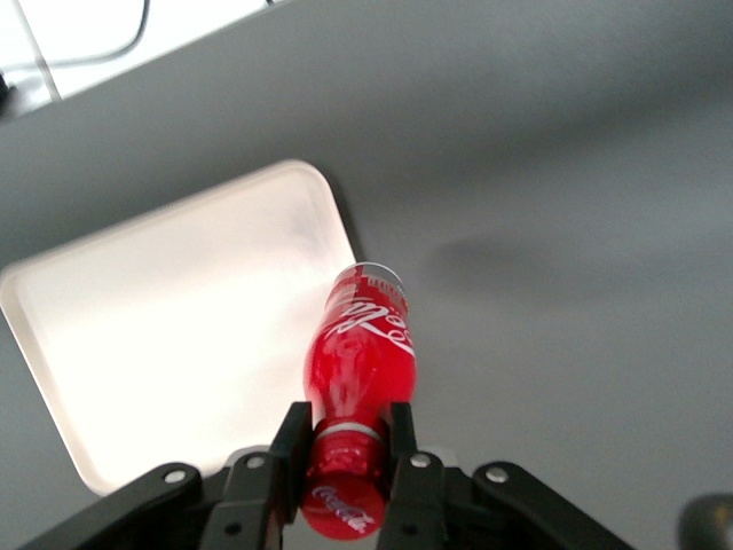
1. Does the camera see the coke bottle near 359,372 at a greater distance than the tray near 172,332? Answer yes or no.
No.
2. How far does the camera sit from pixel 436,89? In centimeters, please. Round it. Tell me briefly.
The z-distance from the camera to pixel 436,89 is 37 cm.
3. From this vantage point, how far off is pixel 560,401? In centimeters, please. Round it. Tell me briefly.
Looking through the camera, pixel 560,401 is about 41 cm away.
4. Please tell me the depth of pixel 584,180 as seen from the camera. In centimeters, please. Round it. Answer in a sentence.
Relative to the camera, pixel 584,180 sits at a depth of 38 cm.
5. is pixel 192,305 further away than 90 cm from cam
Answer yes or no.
No.
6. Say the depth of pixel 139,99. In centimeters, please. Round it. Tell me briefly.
The depth at pixel 139,99 is 40 cm.
